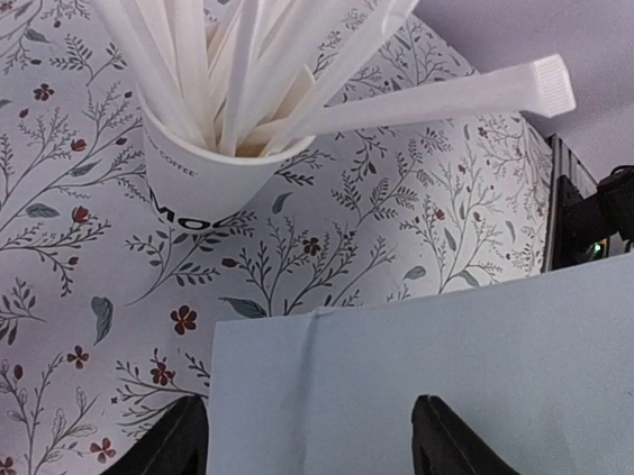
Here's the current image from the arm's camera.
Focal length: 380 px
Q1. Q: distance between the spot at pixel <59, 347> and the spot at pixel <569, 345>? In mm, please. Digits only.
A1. 233

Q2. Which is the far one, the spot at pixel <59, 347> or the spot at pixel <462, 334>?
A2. spot at pixel <59, 347>

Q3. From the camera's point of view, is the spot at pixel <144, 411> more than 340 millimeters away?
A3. no

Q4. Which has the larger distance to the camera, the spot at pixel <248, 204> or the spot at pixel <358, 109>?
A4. spot at pixel <248, 204>

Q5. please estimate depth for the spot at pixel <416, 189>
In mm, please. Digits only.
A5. 348

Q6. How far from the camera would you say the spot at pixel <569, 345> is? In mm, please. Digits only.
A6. 83

